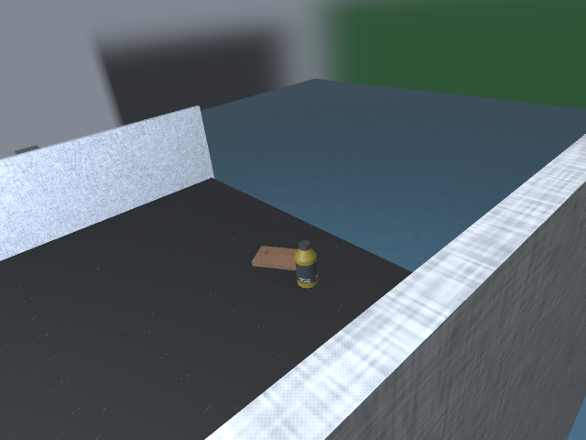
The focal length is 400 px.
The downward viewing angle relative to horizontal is 30 deg.
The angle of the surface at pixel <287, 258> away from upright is 90 deg.
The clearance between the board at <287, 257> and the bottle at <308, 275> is 1.0 inches.
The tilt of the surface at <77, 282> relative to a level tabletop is 0 deg.
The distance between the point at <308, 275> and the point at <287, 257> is 5.6 inches.
